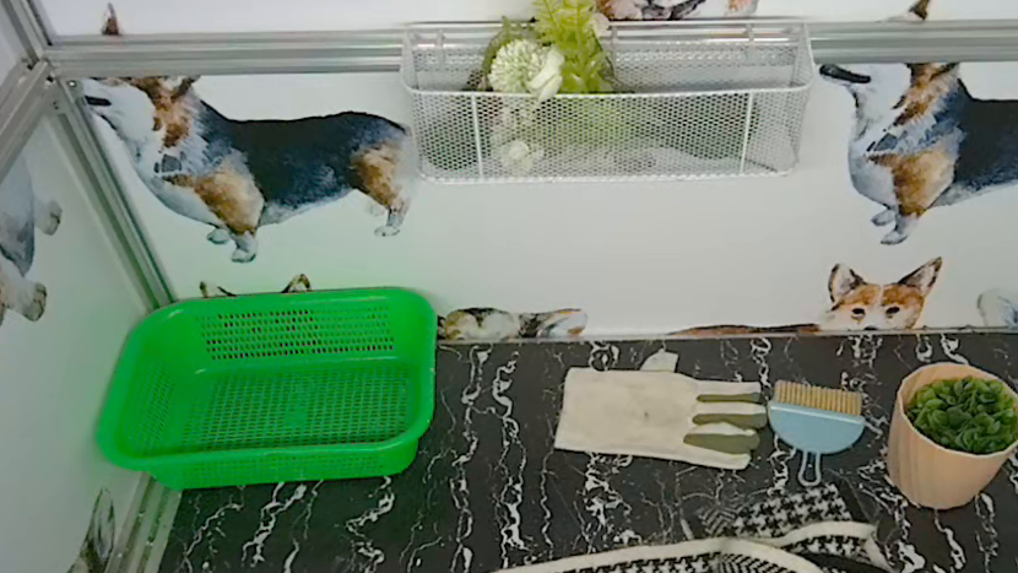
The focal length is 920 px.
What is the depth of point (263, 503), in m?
1.078
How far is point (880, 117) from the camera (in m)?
1.040
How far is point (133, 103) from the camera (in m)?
1.003
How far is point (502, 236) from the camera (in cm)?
114.5
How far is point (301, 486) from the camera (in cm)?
109.7
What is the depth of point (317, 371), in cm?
121.0
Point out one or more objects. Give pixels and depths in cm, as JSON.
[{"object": "artificial fern and white flowers", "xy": [554, 57], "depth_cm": 83.3}, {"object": "green plastic basket", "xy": [200, 389], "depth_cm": 118.5}]
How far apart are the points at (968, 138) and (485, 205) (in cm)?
57.6
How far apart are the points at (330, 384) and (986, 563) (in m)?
0.824
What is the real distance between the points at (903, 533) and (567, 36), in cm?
64.5
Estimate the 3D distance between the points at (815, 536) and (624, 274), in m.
0.437
